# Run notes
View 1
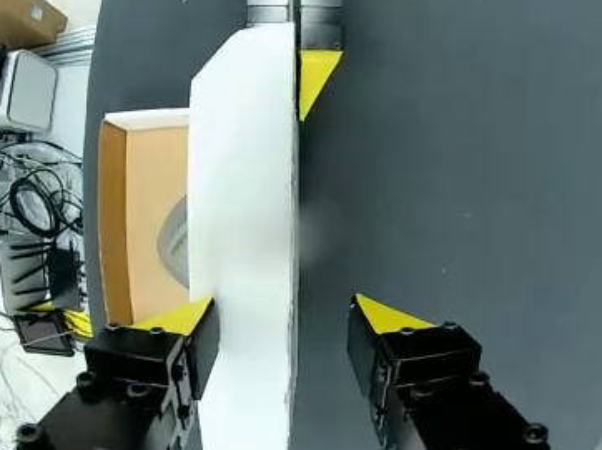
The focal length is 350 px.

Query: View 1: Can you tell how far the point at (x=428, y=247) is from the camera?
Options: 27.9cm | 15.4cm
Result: 27.9cm
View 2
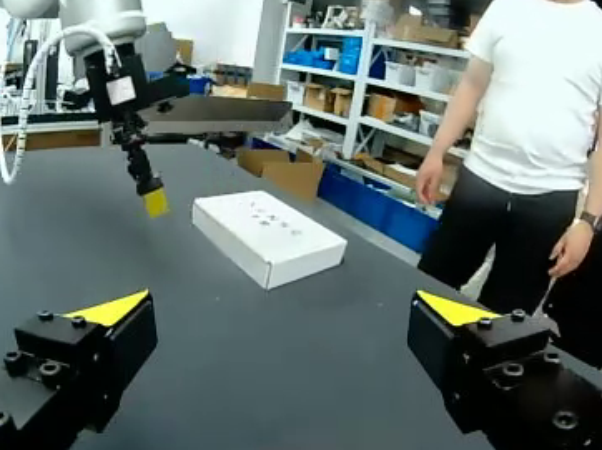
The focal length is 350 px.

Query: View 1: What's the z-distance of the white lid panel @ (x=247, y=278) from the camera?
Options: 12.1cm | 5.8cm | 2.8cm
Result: 12.1cm
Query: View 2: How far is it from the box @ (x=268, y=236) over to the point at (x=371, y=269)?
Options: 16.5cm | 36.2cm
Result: 16.5cm
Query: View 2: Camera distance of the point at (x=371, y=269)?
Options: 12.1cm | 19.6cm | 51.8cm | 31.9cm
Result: 51.8cm
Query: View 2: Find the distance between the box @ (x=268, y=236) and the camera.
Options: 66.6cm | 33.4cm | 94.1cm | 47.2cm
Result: 47.2cm
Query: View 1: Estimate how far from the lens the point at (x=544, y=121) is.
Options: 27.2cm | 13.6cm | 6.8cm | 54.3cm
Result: 27.2cm
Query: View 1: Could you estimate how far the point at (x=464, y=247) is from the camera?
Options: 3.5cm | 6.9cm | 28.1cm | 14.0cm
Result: 28.1cm
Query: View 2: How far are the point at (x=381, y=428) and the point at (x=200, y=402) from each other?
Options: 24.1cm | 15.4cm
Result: 15.4cm
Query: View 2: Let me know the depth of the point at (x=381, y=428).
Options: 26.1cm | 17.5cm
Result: 26.1cm
